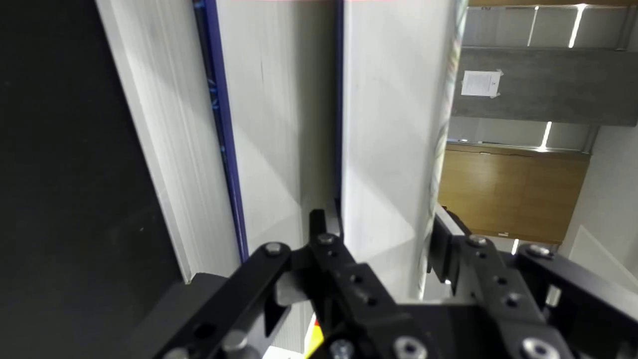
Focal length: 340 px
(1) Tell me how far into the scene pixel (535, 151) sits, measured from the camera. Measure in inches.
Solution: It's roughly 140.3 inches from the lens.
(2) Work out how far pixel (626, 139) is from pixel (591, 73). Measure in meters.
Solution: Close to 0.654 meters.
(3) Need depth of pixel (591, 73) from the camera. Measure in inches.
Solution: It's roughly 112.8 inches from the lens.
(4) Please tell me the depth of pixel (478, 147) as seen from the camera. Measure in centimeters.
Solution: 365.0 centimeters or so.
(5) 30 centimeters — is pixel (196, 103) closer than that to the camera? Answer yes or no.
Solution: yes
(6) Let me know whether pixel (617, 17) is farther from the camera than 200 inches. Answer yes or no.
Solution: no
